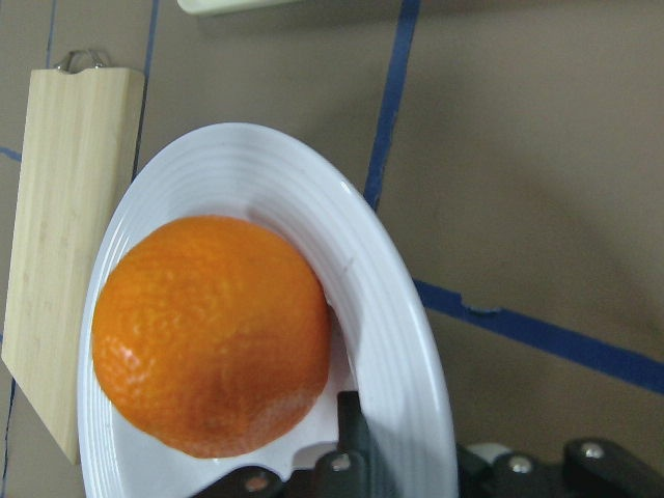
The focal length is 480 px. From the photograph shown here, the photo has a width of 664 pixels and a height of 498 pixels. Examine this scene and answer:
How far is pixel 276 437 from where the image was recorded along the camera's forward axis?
15.4cm

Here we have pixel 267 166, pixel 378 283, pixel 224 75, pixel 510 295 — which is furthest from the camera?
pixel 224 75

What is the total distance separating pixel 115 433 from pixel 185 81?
22.7cm

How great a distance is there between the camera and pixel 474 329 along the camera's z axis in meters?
0.19

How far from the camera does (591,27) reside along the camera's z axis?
163 millimetres

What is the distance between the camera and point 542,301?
0.17 meters

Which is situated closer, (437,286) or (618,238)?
(618,238)

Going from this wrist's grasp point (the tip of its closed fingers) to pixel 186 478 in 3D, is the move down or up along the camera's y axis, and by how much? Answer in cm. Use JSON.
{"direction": "down", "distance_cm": 5.4}

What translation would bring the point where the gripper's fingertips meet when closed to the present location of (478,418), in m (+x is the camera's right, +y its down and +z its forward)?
(0.044, 0.008, 0.027)

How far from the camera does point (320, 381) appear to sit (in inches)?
6.09

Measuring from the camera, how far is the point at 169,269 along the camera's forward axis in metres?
0.14

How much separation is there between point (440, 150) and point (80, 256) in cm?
33.7

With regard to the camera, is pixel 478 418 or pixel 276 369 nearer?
pixel 276 369

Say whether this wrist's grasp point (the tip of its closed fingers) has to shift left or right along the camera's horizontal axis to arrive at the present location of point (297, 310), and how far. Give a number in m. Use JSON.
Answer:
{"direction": "left", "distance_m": 0.023}

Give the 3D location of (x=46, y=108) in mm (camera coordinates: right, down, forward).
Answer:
(-287, -140, 479)

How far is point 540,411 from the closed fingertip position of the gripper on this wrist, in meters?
0.06

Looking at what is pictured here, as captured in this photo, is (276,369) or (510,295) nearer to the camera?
(276,369)

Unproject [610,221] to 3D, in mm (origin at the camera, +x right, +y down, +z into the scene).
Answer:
(91, -9, 159)

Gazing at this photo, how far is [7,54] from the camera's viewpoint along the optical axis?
62.2 cm

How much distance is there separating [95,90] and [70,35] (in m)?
0.13

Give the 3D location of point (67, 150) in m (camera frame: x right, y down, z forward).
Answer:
(-0.240, -0.088, 0.434)

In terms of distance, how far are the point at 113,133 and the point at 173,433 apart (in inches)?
12.01

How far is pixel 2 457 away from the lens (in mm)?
588

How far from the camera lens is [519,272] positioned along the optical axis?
0.18 meters

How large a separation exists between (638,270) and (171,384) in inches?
5.73

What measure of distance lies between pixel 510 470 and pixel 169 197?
156 mm

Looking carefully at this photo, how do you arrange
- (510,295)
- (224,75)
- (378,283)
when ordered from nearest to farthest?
1. (378,283)
2. (510,295)
3. (224,75)
